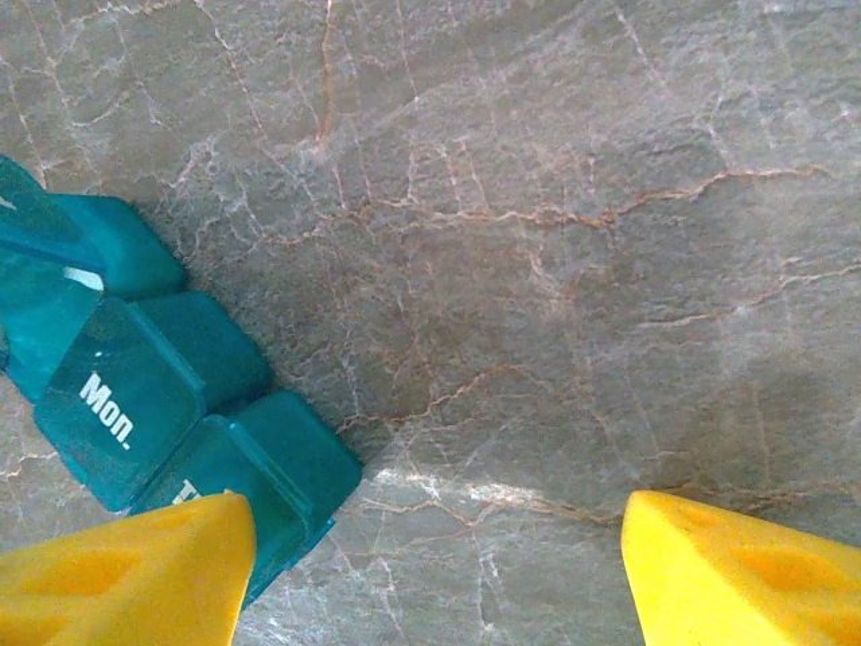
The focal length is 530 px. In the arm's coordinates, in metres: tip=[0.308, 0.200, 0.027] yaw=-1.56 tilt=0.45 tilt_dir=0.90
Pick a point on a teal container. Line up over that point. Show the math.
Teal container: at (154, 364)
Spot straight below the gripper: (458, 486)
Offset right in the image ≈ -0.050 m
Offset up in the image ≈ 0.027 m
Image right, in the arm's axes = (cos(yaw), sin(yaw)) = (cos(-1.56), sin(-1.56)) = (0.011, -1.000)
Image up, in the arm's axes = (-sin(yaw), cos(yaw)) = (1.000, 0.011)
Move = offset right · image right + offset up · image up = -0.050 · (0.011, -1.000) + 0.027 · (1.000, 0.011) = (0.026, 0.050) m
Target = tip + move = (0.308, 0.200) + (0.026, 0.050) = (0.334, 0.250) m
Length of the move = √(0.026² + 0.050²) = 0.056 m
Lined up before the move (within 0.02 m)? 0.056 ≥ 0.02, so no
